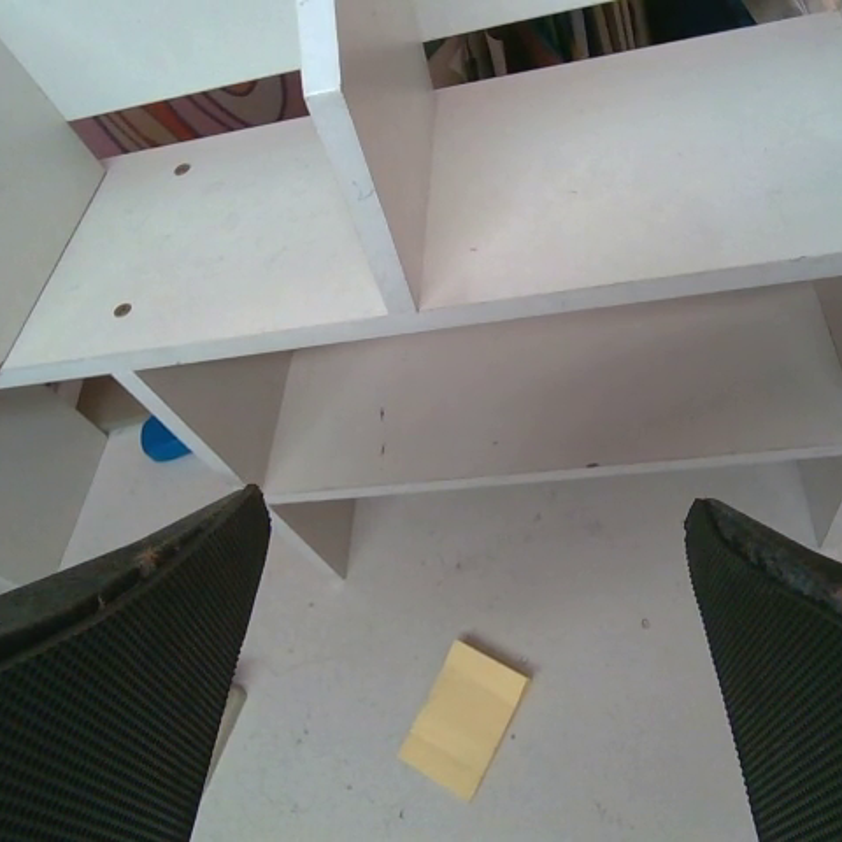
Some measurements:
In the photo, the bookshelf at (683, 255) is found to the right of the gripper.
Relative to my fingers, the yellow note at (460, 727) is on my left.
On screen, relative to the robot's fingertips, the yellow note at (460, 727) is lower.
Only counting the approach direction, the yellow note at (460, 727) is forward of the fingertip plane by 1.7 in.
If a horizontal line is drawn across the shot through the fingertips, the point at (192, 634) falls below it.
